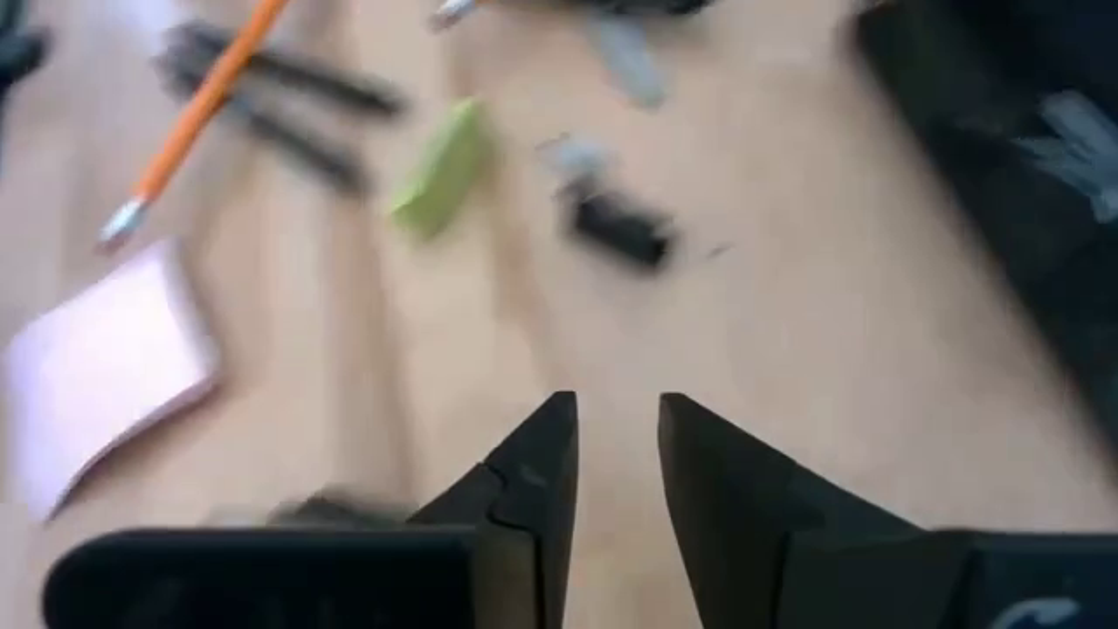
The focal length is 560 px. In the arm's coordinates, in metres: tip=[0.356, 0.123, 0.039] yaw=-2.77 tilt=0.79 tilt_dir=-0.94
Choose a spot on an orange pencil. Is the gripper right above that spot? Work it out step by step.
Orange pencil: pixel (219, 81)
Where the gripper would land: (646, 451)
Offset right in the picture ≈ -0.161 m
Offset up in the picture ≈ 0.151 m
Picture right, in the arm's axes = (cos(yaw), sin(yaw)) = (cos(-2.77), sin(-2.77)) = (-0.932, -0.363)
Picture up, in the arm's axes = (-sin(yaw), cos(yaw)) = (0.363, -0.932)
Move = offset right × picture right + offset up × picture up = -0.161 × (-0.932, -0.363) + 0.151 × (0.363, -0.932) = (0.205, -0.082) m
Target = tip + move = (0.356, 0.123) + (0.205, -0.082) = (0.561, 0.041) m
Distance to move = √(0.205² + (-0.082)²) = 0.221 m
Lined up (within 0.02 m)? 0.221 ≥ 0.02, so no
